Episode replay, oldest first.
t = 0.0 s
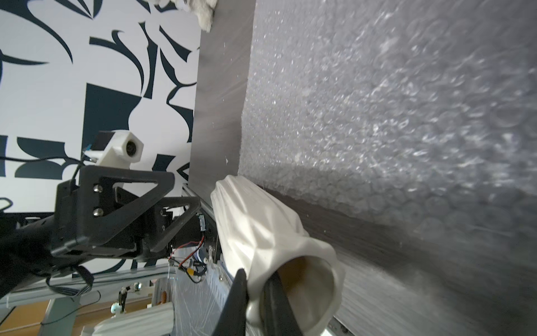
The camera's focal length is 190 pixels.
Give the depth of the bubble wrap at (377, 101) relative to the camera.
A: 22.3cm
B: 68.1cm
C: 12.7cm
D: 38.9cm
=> C
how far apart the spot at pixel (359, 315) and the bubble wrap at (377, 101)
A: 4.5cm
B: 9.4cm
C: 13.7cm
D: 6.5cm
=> C
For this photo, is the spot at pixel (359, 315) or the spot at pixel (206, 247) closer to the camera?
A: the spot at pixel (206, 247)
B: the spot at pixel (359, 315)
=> B
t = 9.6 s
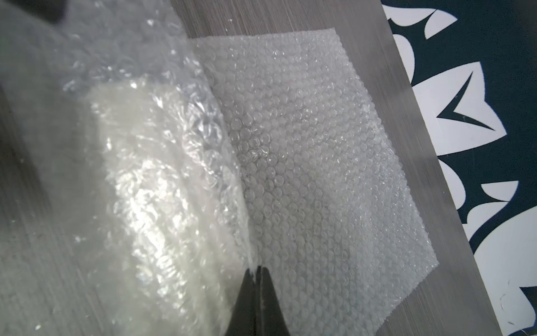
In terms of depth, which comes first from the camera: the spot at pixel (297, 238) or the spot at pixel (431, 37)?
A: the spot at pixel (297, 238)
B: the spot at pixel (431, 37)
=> A
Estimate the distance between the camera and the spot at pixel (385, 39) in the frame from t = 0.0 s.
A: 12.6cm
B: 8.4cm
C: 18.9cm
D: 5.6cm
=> A
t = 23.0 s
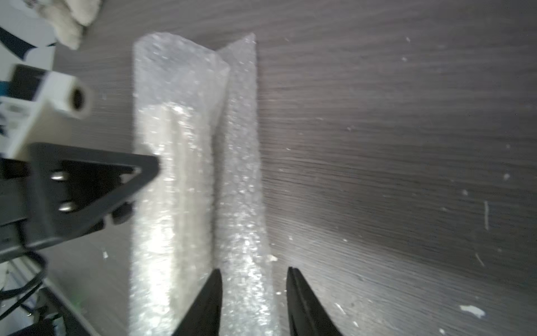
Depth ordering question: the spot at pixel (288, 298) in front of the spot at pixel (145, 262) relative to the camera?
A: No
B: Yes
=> B
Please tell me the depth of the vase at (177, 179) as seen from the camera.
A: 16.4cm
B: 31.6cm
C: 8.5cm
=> A
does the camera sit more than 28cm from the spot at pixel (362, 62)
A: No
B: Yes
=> A
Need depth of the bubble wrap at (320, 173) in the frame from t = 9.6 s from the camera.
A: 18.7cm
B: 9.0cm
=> A
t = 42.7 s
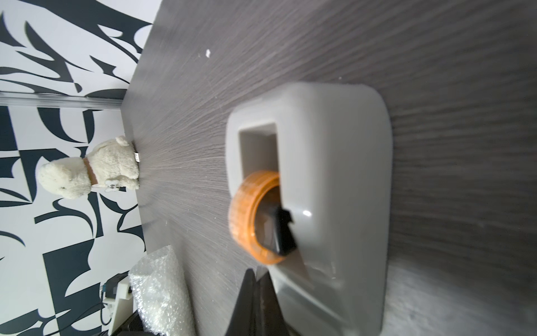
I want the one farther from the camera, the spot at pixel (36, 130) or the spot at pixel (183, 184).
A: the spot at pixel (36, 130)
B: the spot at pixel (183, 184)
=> A
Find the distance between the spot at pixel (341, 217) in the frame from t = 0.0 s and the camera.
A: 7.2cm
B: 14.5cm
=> B
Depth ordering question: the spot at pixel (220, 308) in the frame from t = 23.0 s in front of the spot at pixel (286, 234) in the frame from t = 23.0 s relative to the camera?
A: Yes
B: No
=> A
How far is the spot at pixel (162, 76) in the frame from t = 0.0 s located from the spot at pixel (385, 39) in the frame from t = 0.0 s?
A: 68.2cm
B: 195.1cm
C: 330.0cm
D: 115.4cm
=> A
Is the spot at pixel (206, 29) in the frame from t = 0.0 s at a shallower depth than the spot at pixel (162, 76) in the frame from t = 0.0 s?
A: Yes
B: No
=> A
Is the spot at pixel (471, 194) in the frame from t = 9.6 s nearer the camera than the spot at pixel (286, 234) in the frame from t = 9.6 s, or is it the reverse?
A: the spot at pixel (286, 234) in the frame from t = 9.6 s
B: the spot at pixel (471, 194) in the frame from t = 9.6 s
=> A
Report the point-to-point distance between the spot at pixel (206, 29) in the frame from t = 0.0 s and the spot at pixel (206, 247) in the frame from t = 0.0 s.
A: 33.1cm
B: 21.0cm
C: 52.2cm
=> C
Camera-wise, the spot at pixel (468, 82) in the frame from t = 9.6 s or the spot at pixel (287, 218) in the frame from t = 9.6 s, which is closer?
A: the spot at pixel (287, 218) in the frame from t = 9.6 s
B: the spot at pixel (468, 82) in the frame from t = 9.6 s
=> A
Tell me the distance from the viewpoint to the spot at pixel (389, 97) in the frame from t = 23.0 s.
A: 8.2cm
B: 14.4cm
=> B
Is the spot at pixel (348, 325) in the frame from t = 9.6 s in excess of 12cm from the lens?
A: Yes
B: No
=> A
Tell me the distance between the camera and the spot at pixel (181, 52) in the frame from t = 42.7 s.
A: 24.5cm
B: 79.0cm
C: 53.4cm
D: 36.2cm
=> A
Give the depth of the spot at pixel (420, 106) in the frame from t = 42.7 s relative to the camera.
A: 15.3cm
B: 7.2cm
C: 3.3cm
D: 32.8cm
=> B
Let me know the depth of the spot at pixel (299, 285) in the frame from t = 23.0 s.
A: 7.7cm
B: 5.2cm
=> A
